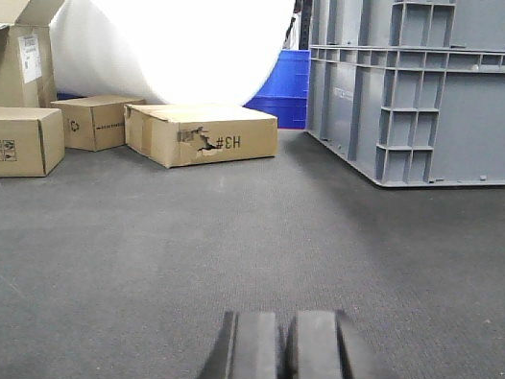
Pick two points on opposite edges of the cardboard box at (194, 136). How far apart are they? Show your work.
Physical size ~ 32.5 cm
Endpoints: (126, 136), (276, 137)
Apparent size = sqrt((276 - 126)**2 + (137 - 136)**2) = 150 px
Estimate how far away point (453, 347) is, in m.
0.395
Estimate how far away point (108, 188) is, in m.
0.768
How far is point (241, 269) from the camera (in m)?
0.516
